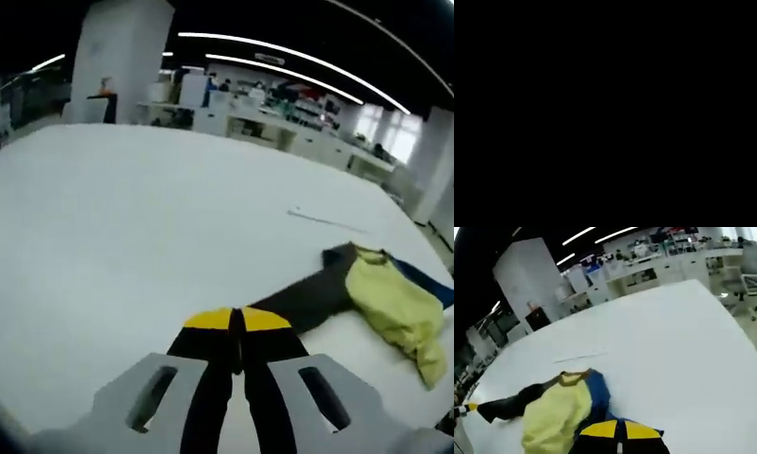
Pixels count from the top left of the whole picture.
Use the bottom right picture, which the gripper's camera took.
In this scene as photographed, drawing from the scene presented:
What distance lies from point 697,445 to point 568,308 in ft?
10.445

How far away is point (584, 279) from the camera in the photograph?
2.397 meters

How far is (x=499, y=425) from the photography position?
419mm

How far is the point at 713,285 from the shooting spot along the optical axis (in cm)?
227.9

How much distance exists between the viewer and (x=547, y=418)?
12.55 inches

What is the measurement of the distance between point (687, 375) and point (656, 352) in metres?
0.125

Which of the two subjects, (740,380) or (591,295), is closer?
(740,380)

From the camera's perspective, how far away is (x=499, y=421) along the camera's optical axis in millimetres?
441

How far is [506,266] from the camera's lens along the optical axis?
246.2cm

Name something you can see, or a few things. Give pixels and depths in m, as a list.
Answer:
- garment (556, 407): 0.358 m

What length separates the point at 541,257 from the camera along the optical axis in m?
2.862

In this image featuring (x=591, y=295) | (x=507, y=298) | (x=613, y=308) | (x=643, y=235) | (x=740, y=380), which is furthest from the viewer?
(x=643, y=235)

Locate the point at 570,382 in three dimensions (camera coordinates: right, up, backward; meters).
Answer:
(-0.110, -0.129, -0.441)

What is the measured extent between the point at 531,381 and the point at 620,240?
247.97 inches

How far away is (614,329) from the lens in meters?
0.624

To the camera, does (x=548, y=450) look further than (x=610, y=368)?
No

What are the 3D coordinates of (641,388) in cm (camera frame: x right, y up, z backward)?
(8.1, -10.8, -31.8)

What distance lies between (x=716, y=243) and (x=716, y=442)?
5.147 metres
